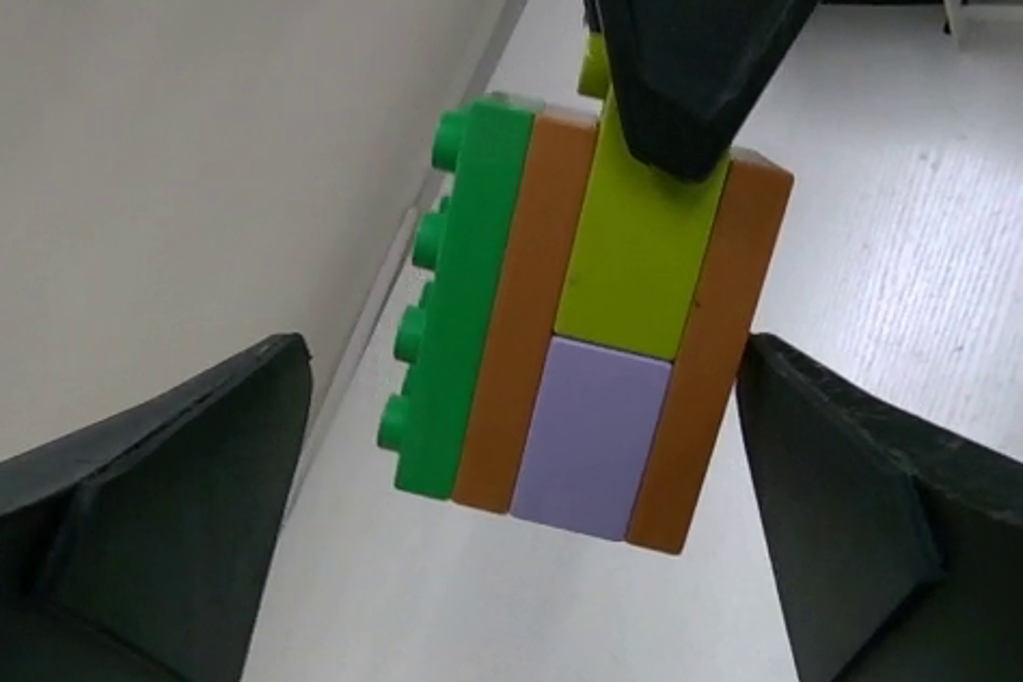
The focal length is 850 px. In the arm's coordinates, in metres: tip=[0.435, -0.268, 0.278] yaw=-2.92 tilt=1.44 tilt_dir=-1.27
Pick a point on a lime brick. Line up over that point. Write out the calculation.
Lime brick: at (646, 221)
Where the gripper would land: (516, 351)
Offset right in the image ≈ 0.034 m
Offset up in the image ≈ 0.006 m
Image right, in the arm's axes = (cos(yaw), sin(yaw)) = (cos(-2.92), sin(-2.92)) = (-0.976, -0.220)
Image up, in the arm's axes = (-sin(yaw), cos(yaw)) = (0.220, -0.976)
Move = offset right · image right + offset up · image up = 0.034 · (-0.976, -0.220) + 0.006 · (0.220, -0.976) = (-0.032, -0.013) m
Target = tip + move = (0.435, -0.268) + (-0.032, -0.013) = (0.403, -0.281) m
Length of the move = √((-0.032)² + (-0.013)²) = 0.035 m
Lined up to begin with (within 0.02 m)? 0.035 ≥ 0.02, so no
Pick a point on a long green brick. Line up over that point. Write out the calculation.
Long green brick: at (484, 139)
Where the gripper would land: (516, 351)
Offset right in the image ≈ 0.018 m, ignoring height (the point only appears left of the landing spot because of the viewpoint)
Offset up in the image ≈ 0.015 m
Image right, in the arm's axes = (cos(yaw), sin(yaw)) = (cos(-2.92), sin(-2.92)) = (-0.976, -0.220)
Image up, in the arm's axes = (-sin(yaw), cos(yaw)) = (0.220, -0.976)
Move = offset right · image right + offset up · image up = 0.018 · (-0.976, -0.220) + 0.015 · (0.220, -0.976) = (-0.014, -0.019) m
Target = tip + move = (0.435, -0.268) + (-0.014, -0.019) = (0.421, -0.287) m
Length of the move = √((-0.014)² + (-0.019)²) = 0.024 m
Lined up to begin with (within 0.02 m)? 0.024 ≥ 0.02, so no
